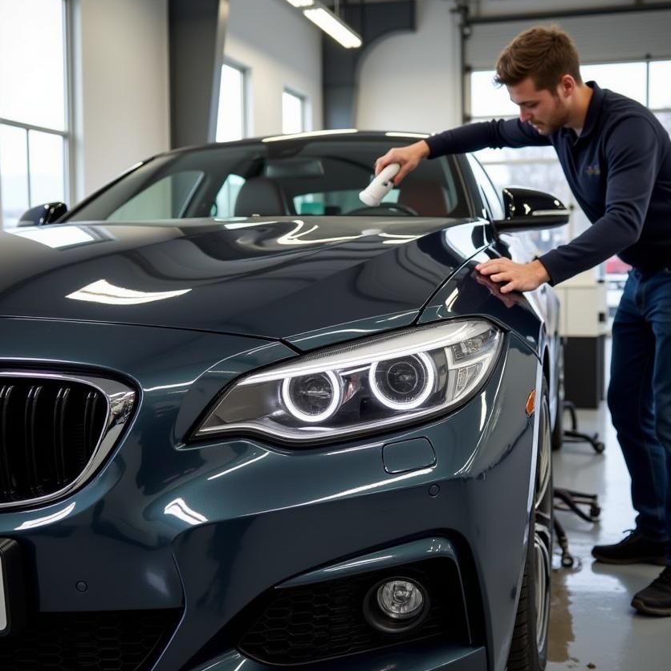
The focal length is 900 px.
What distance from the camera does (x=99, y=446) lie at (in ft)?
3.37

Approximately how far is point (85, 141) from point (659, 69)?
26.4ft

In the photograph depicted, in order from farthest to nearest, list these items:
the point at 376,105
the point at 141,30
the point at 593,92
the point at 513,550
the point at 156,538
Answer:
the point at 376,105, the point at 141,30, the point at 593,92, the point at 513,550, the point at 156,538

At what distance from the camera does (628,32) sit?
1196cm

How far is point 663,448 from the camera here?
7.13 feet

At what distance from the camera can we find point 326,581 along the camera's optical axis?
103 cm

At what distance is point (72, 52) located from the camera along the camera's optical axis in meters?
7.63

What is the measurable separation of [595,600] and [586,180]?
3.23 feet

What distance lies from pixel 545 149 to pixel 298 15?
3.87 metres

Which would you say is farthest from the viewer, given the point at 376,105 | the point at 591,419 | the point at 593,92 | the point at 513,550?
the point at 376,105

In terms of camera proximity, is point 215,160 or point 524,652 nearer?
point 524,652

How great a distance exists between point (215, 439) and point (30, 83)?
686cm

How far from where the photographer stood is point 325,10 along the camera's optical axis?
952cm

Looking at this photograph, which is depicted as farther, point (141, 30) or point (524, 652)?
point (141, 30)

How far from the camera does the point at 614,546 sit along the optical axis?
95.2 inches

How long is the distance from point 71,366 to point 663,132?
1492 millimetres

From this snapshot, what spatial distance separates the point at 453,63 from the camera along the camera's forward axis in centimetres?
1262

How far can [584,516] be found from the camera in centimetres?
275

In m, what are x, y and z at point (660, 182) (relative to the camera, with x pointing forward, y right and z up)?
(2.01, 0.74, 0.35)

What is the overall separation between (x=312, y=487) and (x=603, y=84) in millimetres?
11945

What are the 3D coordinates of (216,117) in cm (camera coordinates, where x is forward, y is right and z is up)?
(875, -116, 212)

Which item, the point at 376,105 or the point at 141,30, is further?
the point at 376,105

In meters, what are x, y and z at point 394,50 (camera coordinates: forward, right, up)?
(13.00, 0.86, 4.13)
